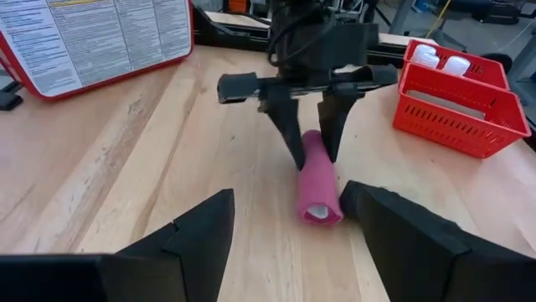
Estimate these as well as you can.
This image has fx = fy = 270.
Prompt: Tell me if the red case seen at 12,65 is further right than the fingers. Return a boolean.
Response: False

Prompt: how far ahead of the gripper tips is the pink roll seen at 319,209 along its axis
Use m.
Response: Approx. 0.123 m

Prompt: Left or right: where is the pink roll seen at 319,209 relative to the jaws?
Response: Right

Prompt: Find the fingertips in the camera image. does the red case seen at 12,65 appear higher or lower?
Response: Higher

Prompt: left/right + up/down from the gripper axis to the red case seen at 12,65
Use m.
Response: Left: 0.301 m, up: 0.042 m

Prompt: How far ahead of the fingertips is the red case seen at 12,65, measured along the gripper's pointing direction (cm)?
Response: Approx. 22.1 cm

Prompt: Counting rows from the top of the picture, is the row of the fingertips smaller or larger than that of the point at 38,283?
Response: Smaller

